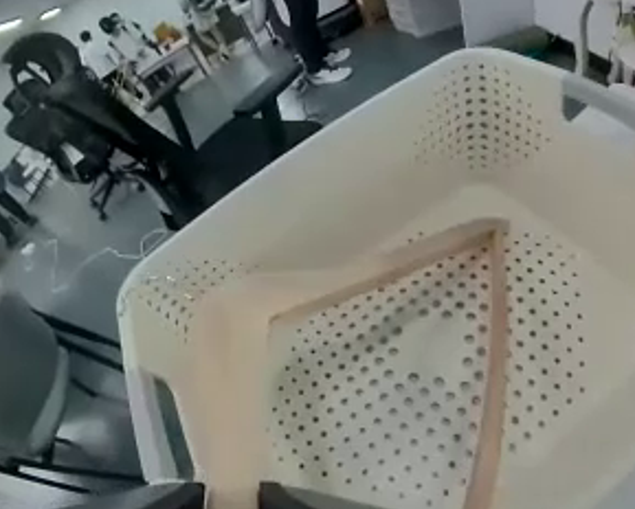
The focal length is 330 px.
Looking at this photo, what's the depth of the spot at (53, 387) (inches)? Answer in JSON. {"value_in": 27.1}
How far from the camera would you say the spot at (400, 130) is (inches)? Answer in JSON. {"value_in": 11.0}
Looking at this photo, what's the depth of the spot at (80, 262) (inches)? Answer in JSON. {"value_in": 80.8}
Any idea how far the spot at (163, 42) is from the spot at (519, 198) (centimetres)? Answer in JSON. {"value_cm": 483.0}
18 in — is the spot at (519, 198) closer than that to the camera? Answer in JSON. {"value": true}
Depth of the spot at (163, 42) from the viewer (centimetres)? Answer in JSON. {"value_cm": 374.6}
